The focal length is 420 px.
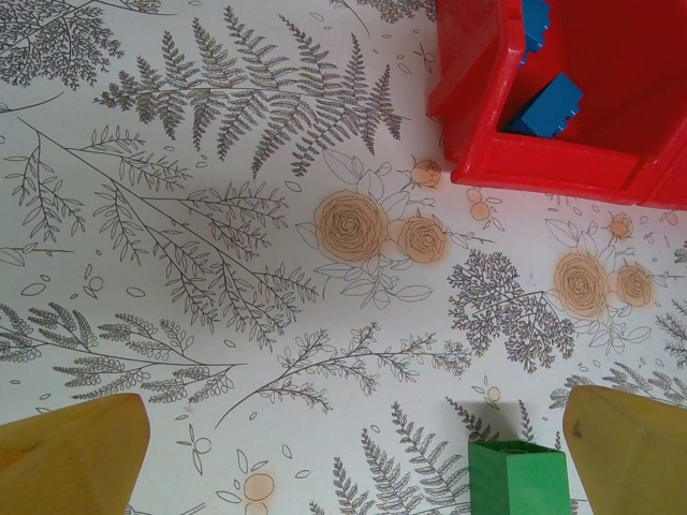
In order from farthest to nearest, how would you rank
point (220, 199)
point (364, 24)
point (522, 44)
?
point (364, 24), point (220, 199), point (522, 44)

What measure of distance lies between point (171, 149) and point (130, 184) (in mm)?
26

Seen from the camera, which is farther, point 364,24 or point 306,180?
point 364,24

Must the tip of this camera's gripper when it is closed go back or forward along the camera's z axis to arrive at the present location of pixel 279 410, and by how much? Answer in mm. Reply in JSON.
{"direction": "forward", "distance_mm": 97}

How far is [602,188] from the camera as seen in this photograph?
0.761ft

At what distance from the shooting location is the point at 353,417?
199 millimetres

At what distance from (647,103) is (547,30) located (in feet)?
0.328

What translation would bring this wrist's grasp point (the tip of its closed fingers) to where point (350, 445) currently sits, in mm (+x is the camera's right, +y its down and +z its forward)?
(0, 54, 102)

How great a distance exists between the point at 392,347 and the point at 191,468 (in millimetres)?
106

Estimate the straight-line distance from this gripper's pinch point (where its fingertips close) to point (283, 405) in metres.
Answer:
0.108

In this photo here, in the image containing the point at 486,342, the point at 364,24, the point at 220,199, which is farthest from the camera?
the point at 364,24

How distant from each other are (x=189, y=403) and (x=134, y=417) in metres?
0.098

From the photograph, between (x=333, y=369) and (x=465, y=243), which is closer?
(x=333, y=369)

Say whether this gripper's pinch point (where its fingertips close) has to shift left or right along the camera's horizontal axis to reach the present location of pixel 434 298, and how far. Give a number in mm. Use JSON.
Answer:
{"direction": "right", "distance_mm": 45}

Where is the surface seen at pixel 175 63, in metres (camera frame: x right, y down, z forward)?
(-0.089, -0.101, 0.216)

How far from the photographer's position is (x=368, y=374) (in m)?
0.206

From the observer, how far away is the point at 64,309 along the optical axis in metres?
0.177

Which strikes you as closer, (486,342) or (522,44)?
(522,44)

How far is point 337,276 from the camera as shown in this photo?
0.699 ft

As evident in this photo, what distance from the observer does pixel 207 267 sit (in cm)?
19.7

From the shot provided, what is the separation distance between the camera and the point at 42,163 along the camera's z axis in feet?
0.617

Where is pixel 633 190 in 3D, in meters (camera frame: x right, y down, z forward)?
(0.162, -0.038, 0.234)

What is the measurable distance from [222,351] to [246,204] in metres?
0.072

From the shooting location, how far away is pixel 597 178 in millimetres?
227

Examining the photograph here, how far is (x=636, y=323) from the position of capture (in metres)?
0.257

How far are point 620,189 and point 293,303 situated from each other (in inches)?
7.62

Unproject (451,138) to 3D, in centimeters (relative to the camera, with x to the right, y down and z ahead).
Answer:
(5.9, -6.8, 23.7)
